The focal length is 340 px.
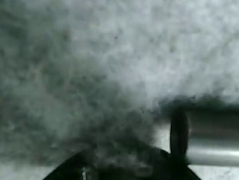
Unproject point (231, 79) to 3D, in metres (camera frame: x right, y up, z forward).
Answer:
(0.034, 0.003, 0.101)

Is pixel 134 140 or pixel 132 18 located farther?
pixel 134 140

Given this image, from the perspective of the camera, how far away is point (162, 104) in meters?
0.106

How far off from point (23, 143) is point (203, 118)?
0.058 metres

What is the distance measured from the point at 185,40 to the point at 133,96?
0.024 meters

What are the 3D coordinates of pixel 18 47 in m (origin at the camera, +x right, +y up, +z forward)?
(-0.026, 0.011, 0.089)

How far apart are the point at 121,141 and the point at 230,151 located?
36 millimetres

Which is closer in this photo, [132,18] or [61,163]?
[132,18]

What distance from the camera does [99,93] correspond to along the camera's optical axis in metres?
0.101

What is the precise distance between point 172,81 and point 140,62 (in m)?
0.012

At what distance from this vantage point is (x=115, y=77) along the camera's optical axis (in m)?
0.098

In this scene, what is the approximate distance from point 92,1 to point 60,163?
0.062 metres

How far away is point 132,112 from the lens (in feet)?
0.352

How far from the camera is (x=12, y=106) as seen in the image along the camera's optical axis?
0.102 meters

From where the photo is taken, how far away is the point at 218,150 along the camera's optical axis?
0.102 meters

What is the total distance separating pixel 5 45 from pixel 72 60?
0.056 ft

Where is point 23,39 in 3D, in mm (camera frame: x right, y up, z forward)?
(-24, 13, 88)

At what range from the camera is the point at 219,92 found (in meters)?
0.104

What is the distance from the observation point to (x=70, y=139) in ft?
0.372

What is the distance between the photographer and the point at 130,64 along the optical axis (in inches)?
3.74
